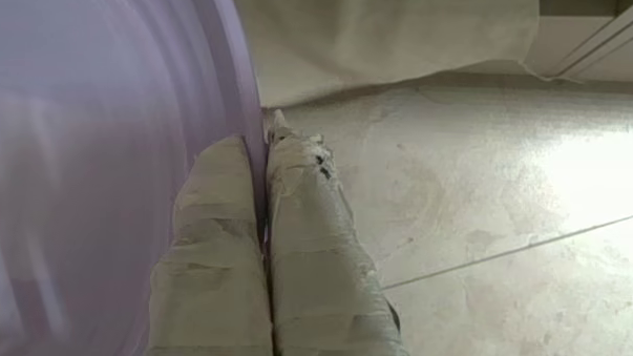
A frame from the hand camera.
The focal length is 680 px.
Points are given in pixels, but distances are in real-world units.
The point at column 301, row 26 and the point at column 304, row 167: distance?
51.5 centimetres
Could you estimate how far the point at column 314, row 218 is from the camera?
10.8 centimetres
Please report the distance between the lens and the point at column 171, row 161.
15.3 centimetres
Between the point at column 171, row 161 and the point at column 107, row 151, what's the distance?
1.8 centimetres
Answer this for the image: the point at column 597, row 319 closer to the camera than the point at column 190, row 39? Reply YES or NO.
NO
